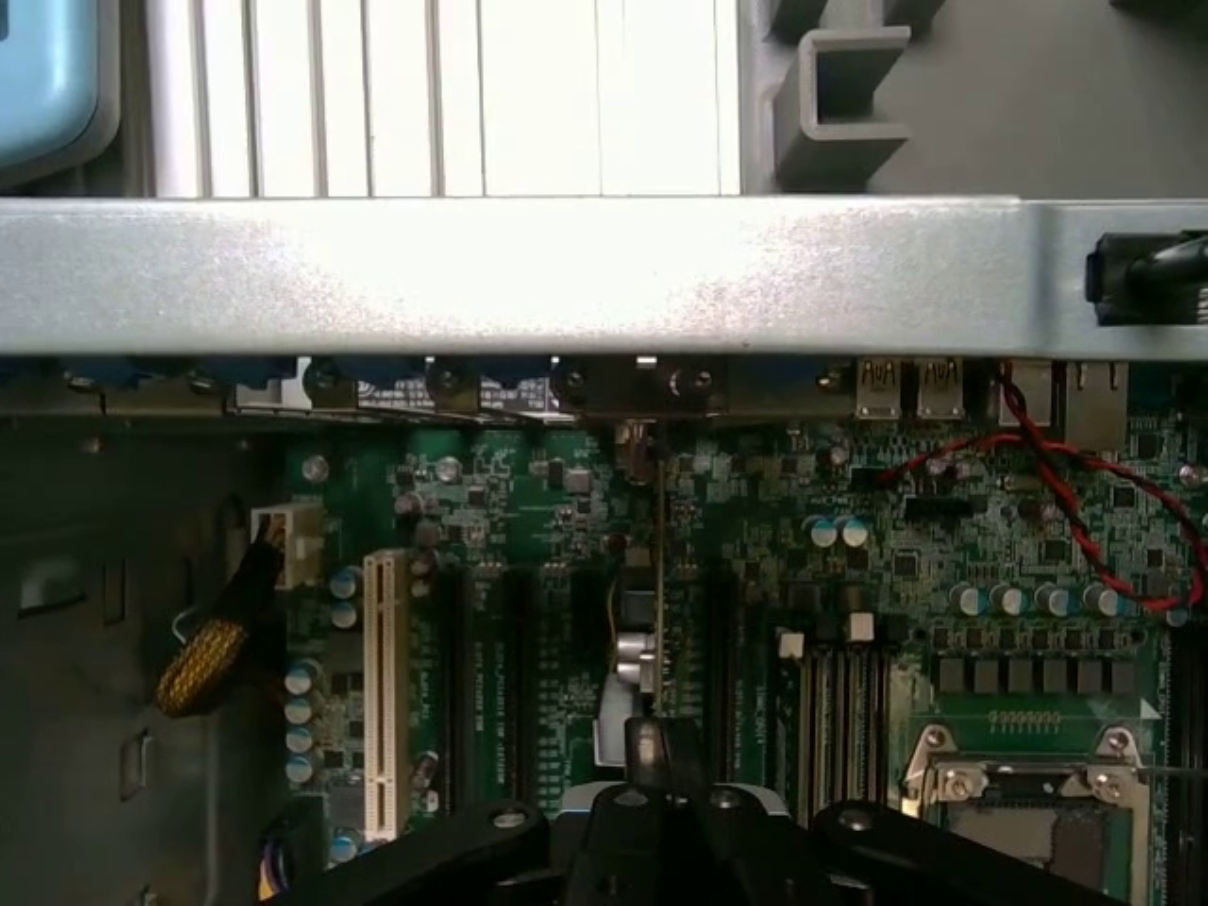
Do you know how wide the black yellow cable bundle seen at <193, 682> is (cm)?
1.1 cm
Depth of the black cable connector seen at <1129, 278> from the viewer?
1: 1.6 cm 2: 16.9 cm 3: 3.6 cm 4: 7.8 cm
4: 7.8 cm
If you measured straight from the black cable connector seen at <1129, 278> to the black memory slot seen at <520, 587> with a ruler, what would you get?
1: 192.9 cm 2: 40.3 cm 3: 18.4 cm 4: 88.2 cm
3: 18.4 cm
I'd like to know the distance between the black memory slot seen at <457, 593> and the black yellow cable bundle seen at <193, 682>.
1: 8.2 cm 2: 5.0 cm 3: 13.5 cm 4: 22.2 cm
1: 8.2 cm
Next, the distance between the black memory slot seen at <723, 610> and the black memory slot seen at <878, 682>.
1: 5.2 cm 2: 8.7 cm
1: 5.2 cm
